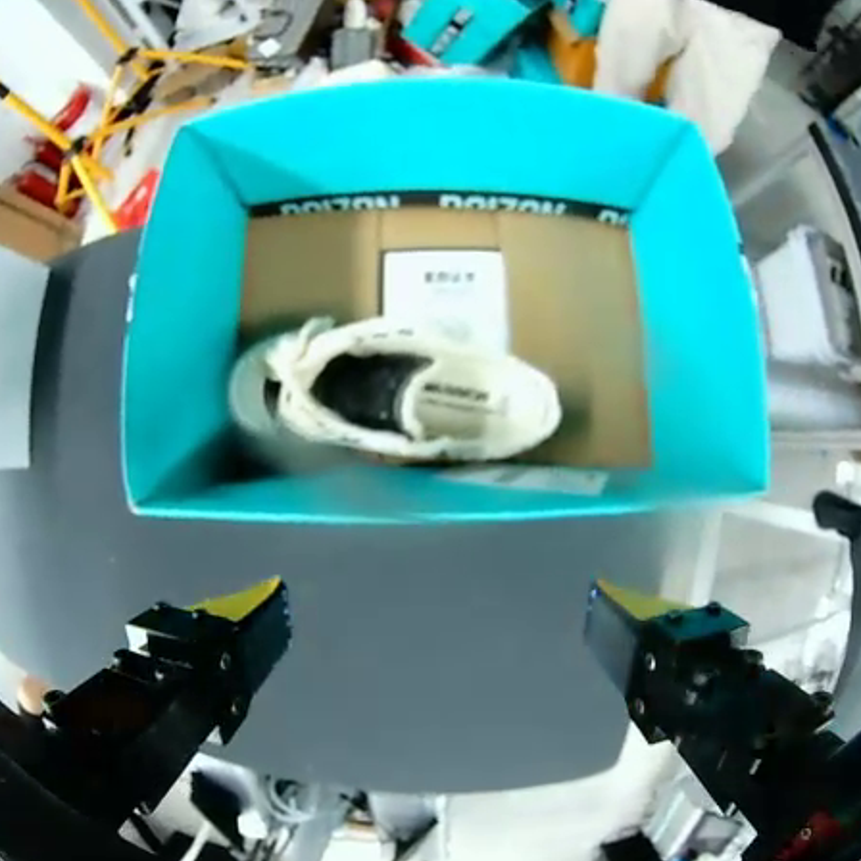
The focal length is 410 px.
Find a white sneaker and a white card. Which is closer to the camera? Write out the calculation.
White sneaker: at (377, 385), depth ≈ 27.1 cm
White card: at (446, 289), depth ≈ 34.6 cm
Compare the depths: 27.1 < 34.6
Closer to the camera: white sneaker
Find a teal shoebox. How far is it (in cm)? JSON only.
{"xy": [241, 164], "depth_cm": 25.4}
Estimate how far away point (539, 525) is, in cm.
34.9
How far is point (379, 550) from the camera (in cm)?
34.8
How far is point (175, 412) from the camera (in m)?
0.25
